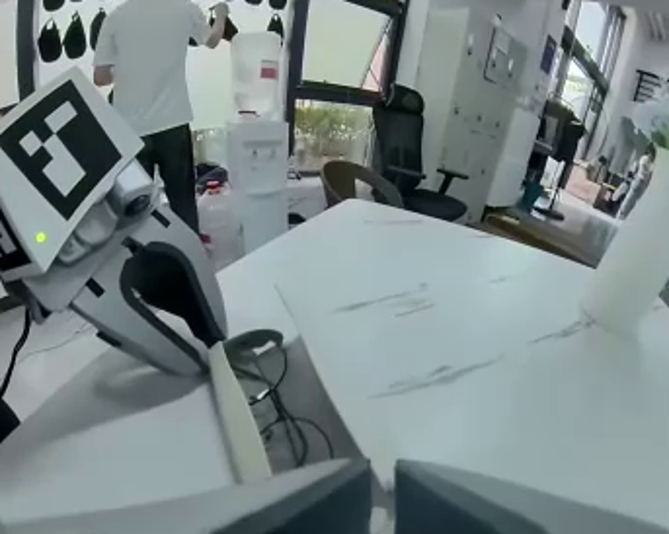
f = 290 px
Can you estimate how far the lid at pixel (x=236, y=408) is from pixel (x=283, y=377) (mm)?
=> 43 millimeters or so.
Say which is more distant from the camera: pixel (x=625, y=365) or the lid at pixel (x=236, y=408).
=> It's pixel (x=625, y=365).
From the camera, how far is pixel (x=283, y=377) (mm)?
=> The depth is 206 millimeters.
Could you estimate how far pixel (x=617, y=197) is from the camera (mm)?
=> 3878 millimeters from the camera.
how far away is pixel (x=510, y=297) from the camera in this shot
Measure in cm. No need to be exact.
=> About 34 centimeters.
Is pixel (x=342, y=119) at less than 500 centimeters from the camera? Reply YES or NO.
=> YES
